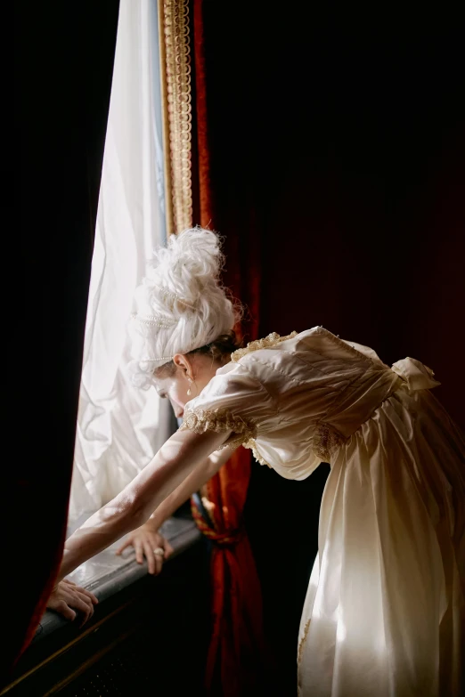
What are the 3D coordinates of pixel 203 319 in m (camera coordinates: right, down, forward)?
(-0.07, -0.07, 1.26)

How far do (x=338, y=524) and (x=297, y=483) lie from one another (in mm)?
638

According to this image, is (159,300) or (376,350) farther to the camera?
(376,350)

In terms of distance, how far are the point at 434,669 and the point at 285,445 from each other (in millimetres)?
517

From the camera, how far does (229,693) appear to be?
4.93 feet

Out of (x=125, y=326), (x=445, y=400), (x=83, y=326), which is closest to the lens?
(x=83, y=326)

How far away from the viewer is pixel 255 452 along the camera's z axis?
1.36 m

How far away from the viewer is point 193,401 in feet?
3.46

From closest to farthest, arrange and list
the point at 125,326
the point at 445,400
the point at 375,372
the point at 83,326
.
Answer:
the point at 83,326
the point at 375,372
the point at 125,326
the point at 445,400

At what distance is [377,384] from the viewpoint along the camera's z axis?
1186 mm

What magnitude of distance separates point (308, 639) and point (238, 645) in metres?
0.51

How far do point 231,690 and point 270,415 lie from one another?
934mm

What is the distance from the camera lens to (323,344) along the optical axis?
3.90 feet

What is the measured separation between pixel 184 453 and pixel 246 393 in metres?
0.17

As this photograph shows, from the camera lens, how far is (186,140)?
149 centimetres

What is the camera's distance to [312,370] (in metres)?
1.12

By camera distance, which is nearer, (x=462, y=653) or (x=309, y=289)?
(x=462, y=653)

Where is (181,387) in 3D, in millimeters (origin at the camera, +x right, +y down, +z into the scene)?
(-126, 96, 1317)

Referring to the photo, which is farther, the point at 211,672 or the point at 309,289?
the point at 309,289

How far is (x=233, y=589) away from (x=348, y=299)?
1.10 m

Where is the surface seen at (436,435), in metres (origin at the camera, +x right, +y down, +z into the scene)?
(0.45, 0.19, 1.18)

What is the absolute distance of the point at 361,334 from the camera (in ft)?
6.80

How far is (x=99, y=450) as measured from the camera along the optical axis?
1.42m
